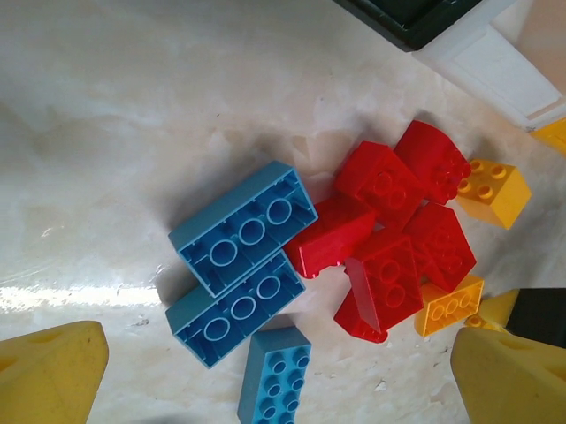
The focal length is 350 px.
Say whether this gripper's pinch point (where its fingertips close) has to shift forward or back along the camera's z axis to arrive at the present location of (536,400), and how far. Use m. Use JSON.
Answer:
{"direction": "back", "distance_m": 0.028}

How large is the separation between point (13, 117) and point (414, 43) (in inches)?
6.57

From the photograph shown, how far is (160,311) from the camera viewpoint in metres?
0.175

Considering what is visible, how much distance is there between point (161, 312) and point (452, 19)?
190 mm

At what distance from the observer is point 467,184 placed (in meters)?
0.244

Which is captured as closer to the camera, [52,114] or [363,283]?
[52,114]

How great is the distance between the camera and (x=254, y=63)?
0.519ft

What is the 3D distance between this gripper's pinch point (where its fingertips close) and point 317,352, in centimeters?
16.3

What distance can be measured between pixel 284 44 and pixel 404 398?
31.8 cm

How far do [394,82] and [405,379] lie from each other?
0.835ft

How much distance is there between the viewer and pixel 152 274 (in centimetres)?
16.8

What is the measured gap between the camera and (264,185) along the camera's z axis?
0.155 meters

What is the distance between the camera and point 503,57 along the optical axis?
0.172 meters

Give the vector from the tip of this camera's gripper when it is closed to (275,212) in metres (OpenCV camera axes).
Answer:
(-0.002, -0.035, 0.073)

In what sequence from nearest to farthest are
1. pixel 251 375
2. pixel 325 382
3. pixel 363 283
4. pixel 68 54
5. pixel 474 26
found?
1. pixel 68 54
2. pixel 474 26
3. pixel 363 283
4. pixel 251 375
5. pixel 325 382

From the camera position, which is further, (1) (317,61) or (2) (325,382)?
(2) (325,382)

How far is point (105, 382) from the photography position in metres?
0.174

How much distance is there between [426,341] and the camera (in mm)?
306

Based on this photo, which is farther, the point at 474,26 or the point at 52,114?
the point at 474,26

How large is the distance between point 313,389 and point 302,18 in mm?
238

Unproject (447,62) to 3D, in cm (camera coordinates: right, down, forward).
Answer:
(8.3, -7.4, 16.7)

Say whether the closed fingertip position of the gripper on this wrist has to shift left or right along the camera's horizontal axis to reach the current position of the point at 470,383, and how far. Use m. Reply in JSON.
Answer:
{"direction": "right", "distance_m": 0.048}

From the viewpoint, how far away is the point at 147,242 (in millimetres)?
161

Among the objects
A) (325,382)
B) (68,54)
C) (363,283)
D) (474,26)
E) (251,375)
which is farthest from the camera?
(325,382)

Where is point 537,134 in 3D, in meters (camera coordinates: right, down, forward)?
(0.173, -0.054, 0.229)

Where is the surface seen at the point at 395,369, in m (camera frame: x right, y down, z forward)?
(0.102, 0.133, 0.297)

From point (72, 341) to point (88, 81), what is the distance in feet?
0.322
